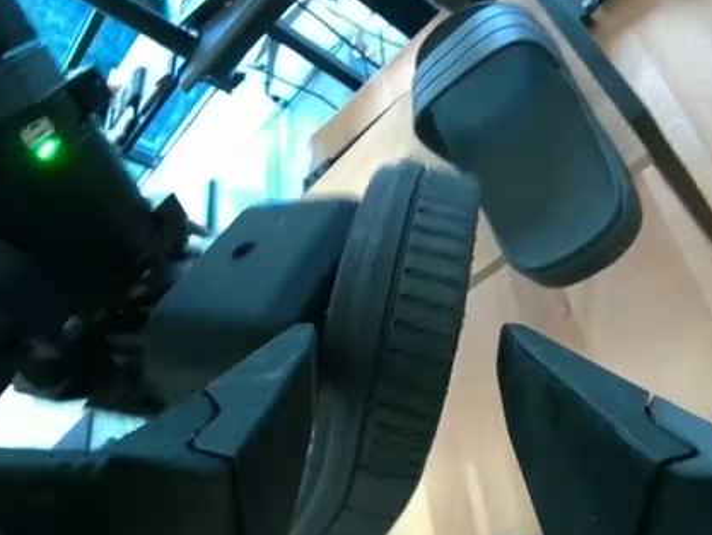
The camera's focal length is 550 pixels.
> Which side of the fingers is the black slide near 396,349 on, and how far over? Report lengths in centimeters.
Laterally, the black slide near 396,349 lies away from the gripper tips by 0.3 cm to the left.
